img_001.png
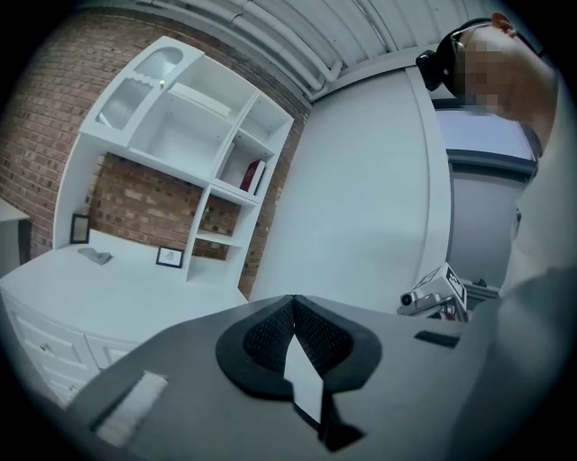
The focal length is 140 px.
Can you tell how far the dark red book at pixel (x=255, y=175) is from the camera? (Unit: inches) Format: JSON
{"value_in": 29.1}
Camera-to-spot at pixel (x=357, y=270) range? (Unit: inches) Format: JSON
{"value_in": 26.1}
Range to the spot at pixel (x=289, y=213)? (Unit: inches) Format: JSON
{"value_in": 43.4}
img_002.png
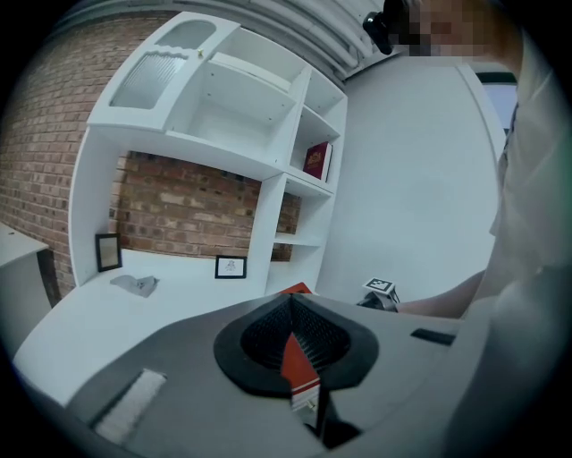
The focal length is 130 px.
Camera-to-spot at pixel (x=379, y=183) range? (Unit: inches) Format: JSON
{"value_in": 30.2}
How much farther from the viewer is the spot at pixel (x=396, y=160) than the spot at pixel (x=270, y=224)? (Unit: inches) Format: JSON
{"value_in": 6.6}
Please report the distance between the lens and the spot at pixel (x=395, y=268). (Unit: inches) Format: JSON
{"value_in": 25.3}
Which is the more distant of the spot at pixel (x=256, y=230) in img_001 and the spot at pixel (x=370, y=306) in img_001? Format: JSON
{"value": "spot at pixel (x=256, y=230) in img_001"}
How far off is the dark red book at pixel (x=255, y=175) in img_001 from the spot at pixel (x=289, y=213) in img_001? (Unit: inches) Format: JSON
{"value_in": 17.7}
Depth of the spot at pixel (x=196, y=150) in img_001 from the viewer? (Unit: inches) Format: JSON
{"value_in": 25.9}
